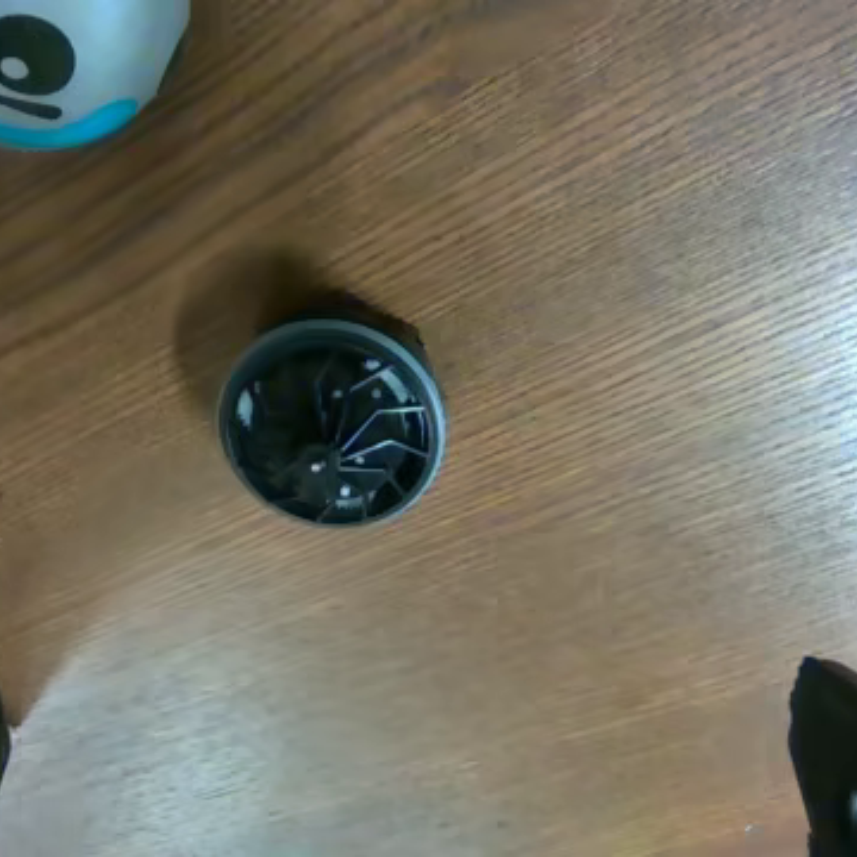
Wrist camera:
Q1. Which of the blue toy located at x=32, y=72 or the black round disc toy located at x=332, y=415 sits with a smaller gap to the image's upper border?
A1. the blue toy

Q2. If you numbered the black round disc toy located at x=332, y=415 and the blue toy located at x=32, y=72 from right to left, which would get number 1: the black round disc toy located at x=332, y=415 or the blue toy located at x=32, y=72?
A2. the black round disc toy

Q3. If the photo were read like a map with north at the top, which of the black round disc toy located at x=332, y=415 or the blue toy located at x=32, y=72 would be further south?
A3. the black round disc toy

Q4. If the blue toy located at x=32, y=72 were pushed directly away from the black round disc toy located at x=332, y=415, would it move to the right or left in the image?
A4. left

